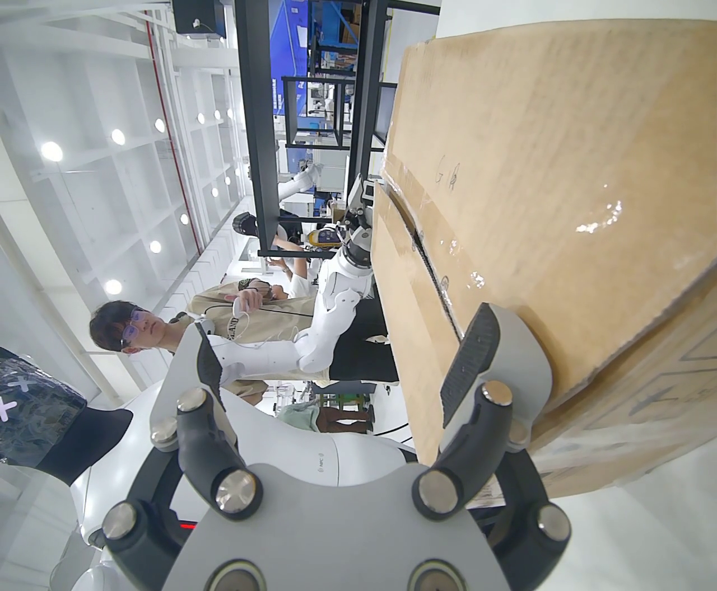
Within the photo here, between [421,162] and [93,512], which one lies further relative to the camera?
[93,512]

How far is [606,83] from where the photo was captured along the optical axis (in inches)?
2.40

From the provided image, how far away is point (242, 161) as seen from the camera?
18.373 feet

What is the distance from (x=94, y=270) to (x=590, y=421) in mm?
4545

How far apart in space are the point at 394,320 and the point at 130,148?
5.08 m

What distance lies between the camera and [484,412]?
70 millimetres

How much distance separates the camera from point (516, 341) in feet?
0.27

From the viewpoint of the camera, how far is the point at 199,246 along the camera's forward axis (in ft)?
16.89

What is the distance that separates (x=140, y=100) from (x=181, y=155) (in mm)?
915

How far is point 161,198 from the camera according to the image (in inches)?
167.65

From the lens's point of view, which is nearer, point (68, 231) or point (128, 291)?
point (68, 231)

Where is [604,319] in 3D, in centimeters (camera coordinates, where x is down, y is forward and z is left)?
(0.4, 6.3, -6.2)

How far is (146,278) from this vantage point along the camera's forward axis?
4102 millimetres

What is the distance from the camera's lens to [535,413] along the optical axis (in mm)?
76

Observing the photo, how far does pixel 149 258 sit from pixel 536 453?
16.914 ft

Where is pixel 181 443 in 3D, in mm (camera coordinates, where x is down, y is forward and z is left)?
(37, 70, 44)

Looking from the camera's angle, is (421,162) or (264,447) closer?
(421,162)

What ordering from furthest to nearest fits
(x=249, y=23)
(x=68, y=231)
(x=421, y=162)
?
1. (x=68, y=231)
2. (x=249, y=23)
3. (x=421, y=162)

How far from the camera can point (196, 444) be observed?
6.8 centimetres

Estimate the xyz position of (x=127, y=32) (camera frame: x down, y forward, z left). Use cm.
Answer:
(-368.1, 315.8, 301.5)

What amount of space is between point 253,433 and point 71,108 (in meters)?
4.43

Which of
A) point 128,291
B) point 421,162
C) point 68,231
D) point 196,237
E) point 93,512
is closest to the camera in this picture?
point 421,162

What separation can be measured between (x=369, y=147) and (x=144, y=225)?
4.53 m
